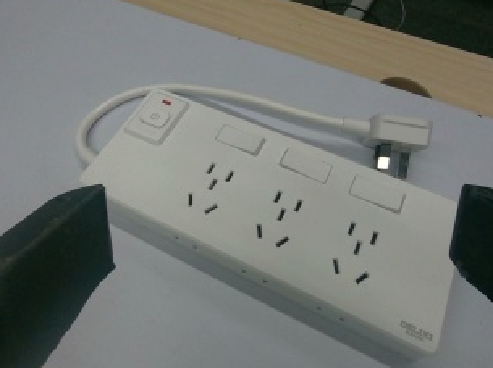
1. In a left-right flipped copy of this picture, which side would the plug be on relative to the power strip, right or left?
Left
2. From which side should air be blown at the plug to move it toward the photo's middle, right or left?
Right
